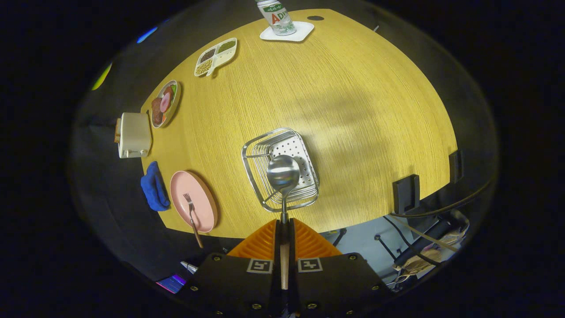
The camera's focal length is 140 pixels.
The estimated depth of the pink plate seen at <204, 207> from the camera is 12.7 inches.
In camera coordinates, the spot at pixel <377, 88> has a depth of 7.7 inches.
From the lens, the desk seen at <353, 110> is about 8.5 inches away.
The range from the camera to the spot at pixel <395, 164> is 7.7 inches.
